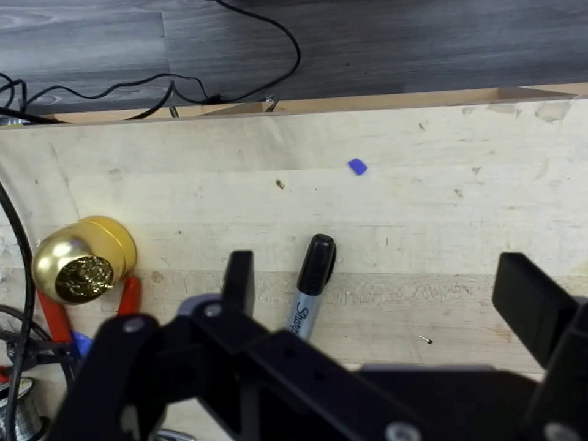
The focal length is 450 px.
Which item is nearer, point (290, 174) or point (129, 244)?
point (290, 174)

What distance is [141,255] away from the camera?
0.419 m

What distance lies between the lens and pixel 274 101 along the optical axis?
4.293ft

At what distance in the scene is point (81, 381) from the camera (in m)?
0.089

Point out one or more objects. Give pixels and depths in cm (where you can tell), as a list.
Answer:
- gold pot (81, 246): 36.4 cm
- wire spool (27, 417)
- cluttered bench (509, 162): 33.8 cm

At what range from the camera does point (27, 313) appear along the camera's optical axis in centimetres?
44.0

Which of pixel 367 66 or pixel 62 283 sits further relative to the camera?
pixel 367 66

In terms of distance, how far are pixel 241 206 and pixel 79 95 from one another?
4.151 ft

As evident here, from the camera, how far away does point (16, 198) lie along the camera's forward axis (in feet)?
1.385

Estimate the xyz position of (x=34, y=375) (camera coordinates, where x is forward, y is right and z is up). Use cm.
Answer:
(48.9, -28.3, -17.0)

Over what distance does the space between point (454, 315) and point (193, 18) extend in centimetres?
119.9

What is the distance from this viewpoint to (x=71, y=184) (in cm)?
40.8

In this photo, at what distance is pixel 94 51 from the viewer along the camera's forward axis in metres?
1.366

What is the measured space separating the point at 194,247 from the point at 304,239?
0.102 metres

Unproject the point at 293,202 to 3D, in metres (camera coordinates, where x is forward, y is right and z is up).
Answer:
(0.377, 0.000, 0.015)

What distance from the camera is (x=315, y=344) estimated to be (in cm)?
41.7

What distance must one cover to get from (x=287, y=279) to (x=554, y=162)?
0.754 ft

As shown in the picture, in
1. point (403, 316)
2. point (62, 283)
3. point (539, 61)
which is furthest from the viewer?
point (539, 61)
